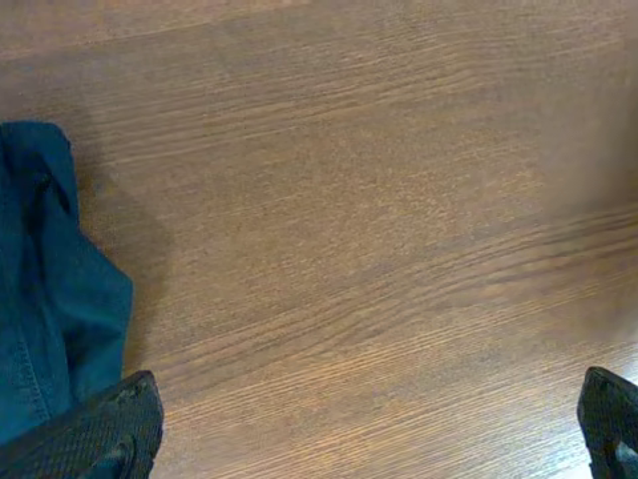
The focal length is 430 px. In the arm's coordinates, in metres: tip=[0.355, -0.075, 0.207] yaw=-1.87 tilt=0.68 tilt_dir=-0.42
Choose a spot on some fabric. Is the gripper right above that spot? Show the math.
Fabric: at (40, 294)
Where the gripper would land: (339, 354)
Offset right in the image ≈ -0.182 m
Offset up in the image ≈ 0.033 m
Image right, in the arm's axes = (cos(yaw), sin(yaw)) = (cos(-1.87), sin(-1.87)) = (-0.295, -0.956)
Image up, in the arm's axes = (-sin(yaw), cos(yaw)) = (0.956, -0.295)
Move = offset right × image right + offset up × image up = -0.182 × (-0.295, -0.956) + 0.033 × (0.956, -0.295) = (0.085, 0.164) m
New position = tip + move = (0.355, -0.075) + (0.085, 0.164) = (0.440, 0.089) m
Length of the move = √(0.085² + 0.164²) = 0.185 m
Lined up (within 0.02 m)? 0.185 ≥ 0.02, so no
